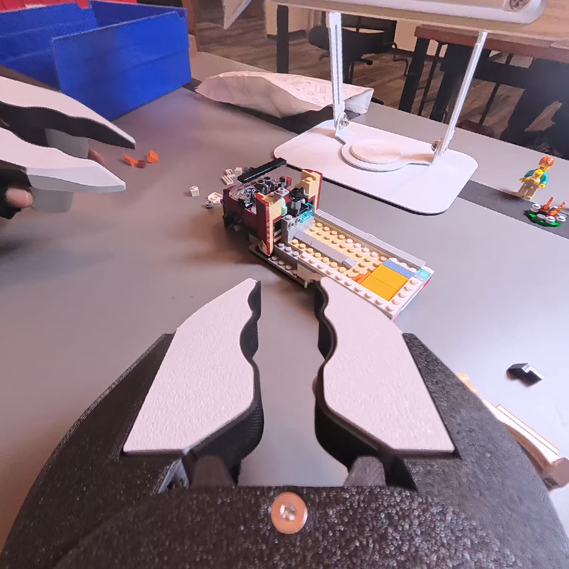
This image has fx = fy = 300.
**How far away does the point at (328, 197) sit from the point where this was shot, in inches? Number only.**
13.3

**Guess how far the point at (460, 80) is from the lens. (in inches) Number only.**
65.1

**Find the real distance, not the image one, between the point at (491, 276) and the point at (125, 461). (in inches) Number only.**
11.3

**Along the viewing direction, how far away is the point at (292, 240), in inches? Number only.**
9.9

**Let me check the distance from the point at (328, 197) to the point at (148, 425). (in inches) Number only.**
12.1

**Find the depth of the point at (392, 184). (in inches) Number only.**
13.8

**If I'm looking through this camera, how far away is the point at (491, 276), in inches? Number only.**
10.0

